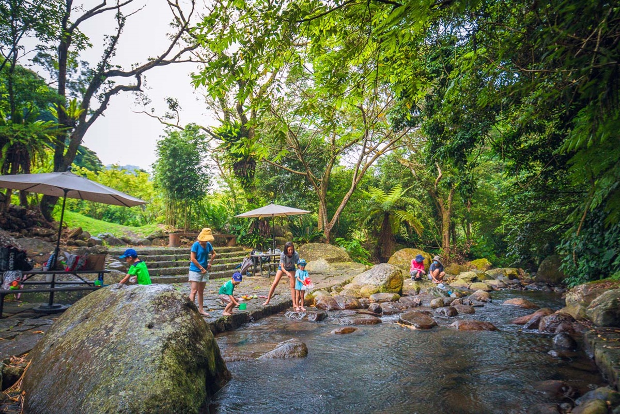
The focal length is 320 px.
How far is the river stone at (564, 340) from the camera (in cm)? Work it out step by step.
Edge pixels: (552, 339), (576, 343)
Physical size: about 37.5 cm
Size in the image = sqrt((576 - 552)^2 + (343 - 339)^2) = 24 px
Depth = focal length * physical size / size in the image = 320 * 37.5 / 24 = 500.0 cm
